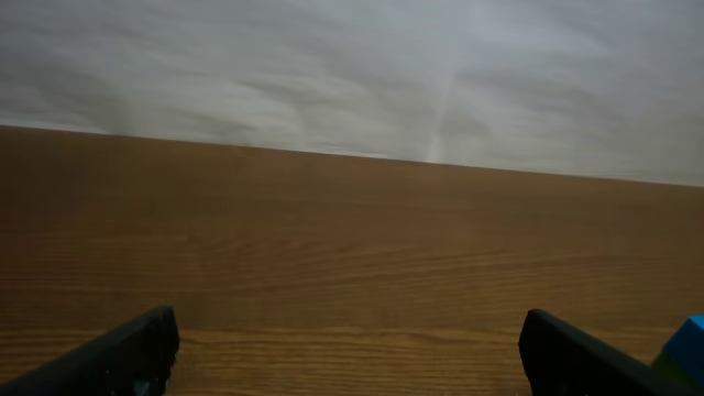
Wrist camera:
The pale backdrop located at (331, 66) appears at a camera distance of 0.58 m.
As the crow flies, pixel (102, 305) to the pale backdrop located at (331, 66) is 0.46 m.
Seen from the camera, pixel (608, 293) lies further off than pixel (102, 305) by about 0.10 m.
